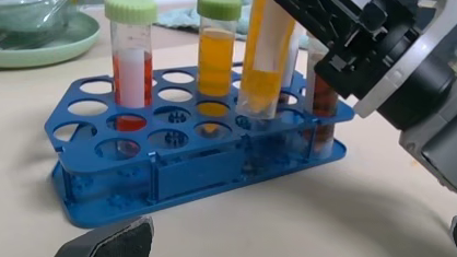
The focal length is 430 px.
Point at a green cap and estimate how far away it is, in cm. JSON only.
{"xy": [128, 9], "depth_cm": 27.7}
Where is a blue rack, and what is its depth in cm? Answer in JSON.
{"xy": [187, 154], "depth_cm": 29.4}
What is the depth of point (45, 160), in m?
0.333
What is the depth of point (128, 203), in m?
0.291
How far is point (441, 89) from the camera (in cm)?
24.0
